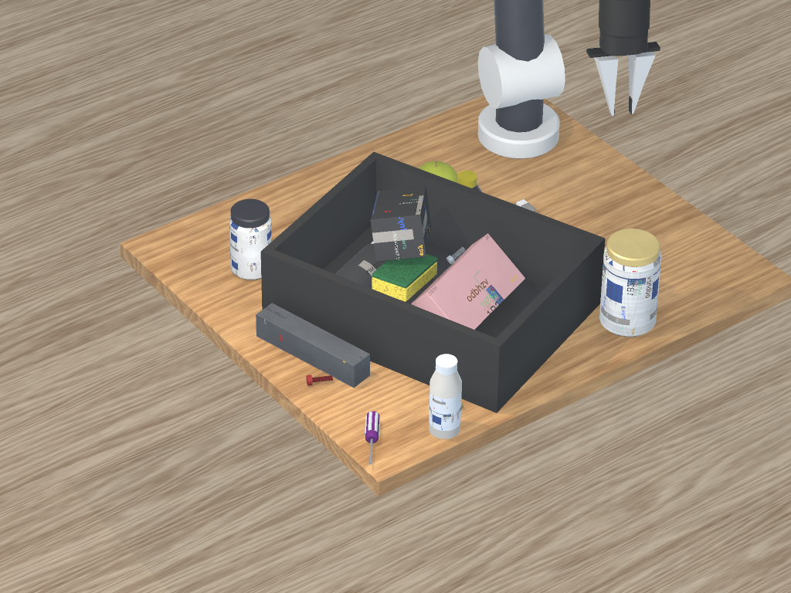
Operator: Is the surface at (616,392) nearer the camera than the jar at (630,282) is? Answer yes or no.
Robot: no
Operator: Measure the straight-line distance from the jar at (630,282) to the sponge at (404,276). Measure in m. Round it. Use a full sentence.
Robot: In the real scene, the jar at (630,282) and the sponge at (404,276) are separated by 0.3 m, point to point.
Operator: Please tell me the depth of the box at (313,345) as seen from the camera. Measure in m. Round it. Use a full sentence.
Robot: The camera sees the box at (313,345) at a depth of 3.9 m.
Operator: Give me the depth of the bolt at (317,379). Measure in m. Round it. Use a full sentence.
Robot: Looking through the camera, the bolt at (317,379) is about 3.9 m away.
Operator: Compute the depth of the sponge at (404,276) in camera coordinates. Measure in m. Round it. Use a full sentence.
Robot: The sponge at (404,276) appears at a camera distance of 4.0 m.
